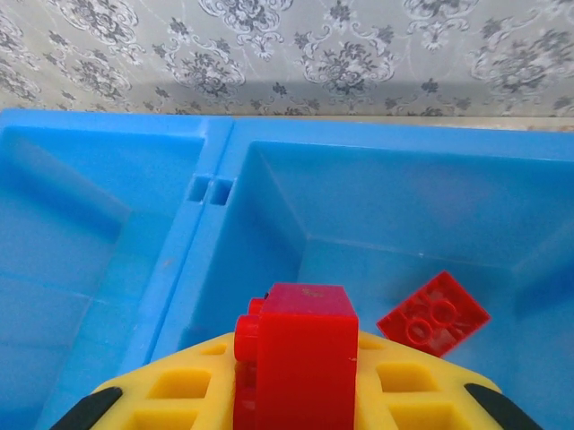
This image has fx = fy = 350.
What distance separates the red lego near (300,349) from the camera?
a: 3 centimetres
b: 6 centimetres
b
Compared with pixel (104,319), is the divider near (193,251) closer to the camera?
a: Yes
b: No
a
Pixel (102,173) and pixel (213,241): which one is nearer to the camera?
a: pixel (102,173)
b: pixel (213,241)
b
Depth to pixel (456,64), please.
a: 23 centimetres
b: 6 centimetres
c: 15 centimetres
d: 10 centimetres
a
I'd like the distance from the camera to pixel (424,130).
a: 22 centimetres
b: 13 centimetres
b
